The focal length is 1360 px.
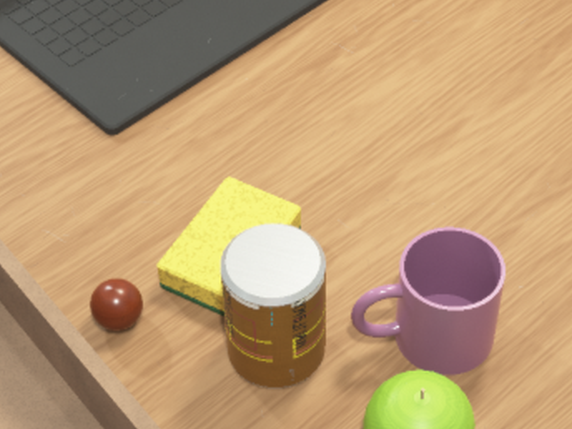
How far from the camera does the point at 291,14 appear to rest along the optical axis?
1.268m

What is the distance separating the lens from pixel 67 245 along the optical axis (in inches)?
43.58

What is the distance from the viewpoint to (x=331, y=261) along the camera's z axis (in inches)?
42.94

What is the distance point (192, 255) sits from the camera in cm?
106.0

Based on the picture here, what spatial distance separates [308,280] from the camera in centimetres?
94.0

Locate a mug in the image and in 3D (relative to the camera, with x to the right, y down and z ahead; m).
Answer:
(444, 281), at (0.123, 0.052, 1.050)

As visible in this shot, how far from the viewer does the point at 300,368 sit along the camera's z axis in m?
0.997

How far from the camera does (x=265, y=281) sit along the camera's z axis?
94.0 centimetres

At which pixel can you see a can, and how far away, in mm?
(275, 305), 931 mm
